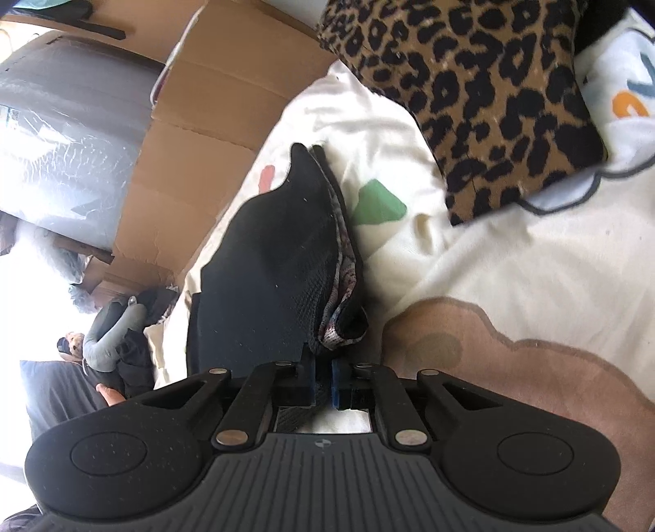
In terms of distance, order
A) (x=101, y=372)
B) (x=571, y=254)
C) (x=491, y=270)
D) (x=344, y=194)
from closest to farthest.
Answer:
1. (x=571, y=254)
2. (x=491, y=270)
3. (x=344, y=194)
4. (x=101, y=372)

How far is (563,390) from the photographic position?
89 mm

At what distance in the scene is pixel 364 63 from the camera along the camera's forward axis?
177 mm

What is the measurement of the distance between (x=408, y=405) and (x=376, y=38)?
8.76 inches

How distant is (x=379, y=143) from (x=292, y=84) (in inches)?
10.13

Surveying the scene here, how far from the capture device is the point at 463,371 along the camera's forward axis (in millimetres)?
126

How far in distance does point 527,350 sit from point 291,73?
43.7cm

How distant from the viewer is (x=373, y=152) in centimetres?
22.3

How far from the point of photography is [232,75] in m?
0.35

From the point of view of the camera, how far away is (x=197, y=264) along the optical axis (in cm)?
59.0

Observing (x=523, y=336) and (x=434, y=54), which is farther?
(x=434, y=54)

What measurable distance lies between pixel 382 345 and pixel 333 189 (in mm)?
128

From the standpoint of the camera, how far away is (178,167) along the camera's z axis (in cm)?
49.9

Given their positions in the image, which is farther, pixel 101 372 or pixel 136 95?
pixel 101 372

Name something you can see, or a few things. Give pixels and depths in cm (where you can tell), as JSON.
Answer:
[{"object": "leopard-print cushion", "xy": [471, 94], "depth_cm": 13.9}, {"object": "garment", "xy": [270, 269]}]

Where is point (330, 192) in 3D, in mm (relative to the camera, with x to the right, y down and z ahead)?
(4, -66, 228)

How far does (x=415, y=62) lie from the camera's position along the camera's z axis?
152 millimetres

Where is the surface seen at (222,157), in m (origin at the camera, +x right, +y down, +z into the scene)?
(-0.184, -0.215, 0.492)
